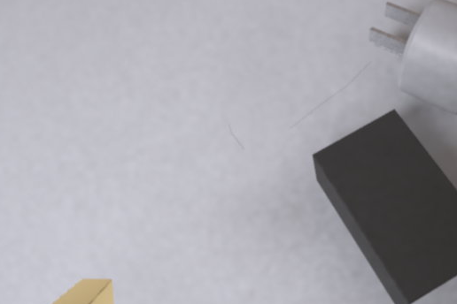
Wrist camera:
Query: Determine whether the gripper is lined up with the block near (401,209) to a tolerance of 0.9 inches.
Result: no
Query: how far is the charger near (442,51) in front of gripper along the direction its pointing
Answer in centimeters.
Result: The forward offset of the charger near (442,51) from the gripper's fingertips along the tool axis is 5.9 centimeters.
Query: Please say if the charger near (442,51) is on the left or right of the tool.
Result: To center on the charger near (442,51), the arm must translate right.
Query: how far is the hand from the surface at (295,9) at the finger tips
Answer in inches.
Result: The separation between the fingertips and the surface at (295,9) measures 5.7 inches.
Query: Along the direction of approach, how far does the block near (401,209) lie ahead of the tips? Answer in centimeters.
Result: Ignoring sideways offset, the block near (401,209) is ahead of the fingertips along the tool axis by 4.0 centimeters.
